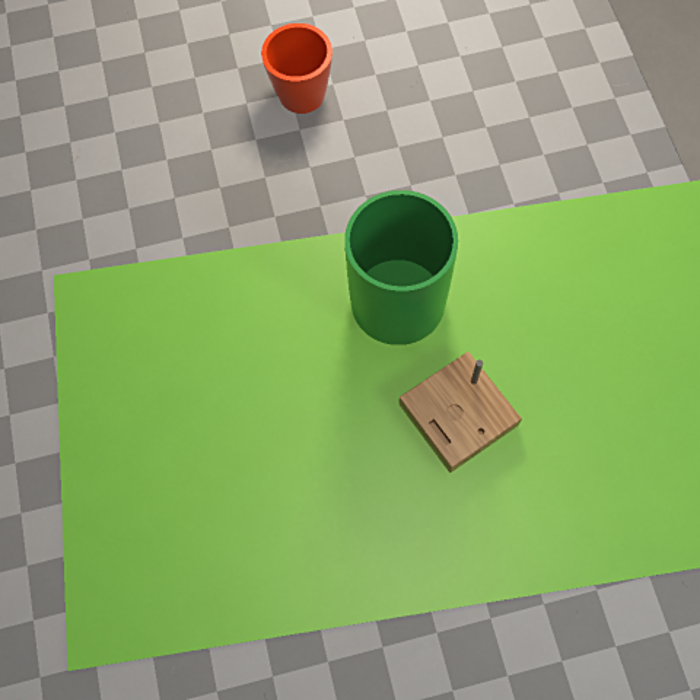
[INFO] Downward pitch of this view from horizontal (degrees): 69
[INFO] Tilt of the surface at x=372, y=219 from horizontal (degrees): 90
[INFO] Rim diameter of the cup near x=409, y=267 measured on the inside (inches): 3.0
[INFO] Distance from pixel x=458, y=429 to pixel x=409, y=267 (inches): 6.0
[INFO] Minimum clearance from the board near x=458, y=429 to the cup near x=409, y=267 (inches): 1.3
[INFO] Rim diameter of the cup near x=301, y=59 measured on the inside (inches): 2.1
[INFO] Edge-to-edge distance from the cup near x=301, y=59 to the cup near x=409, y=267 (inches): 6.2
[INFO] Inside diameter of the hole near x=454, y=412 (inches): 0.5
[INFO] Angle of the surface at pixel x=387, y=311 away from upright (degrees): 1
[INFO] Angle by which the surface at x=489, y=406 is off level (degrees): 0
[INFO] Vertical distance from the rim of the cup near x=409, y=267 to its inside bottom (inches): 4.1
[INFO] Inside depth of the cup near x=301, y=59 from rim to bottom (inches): 2.2
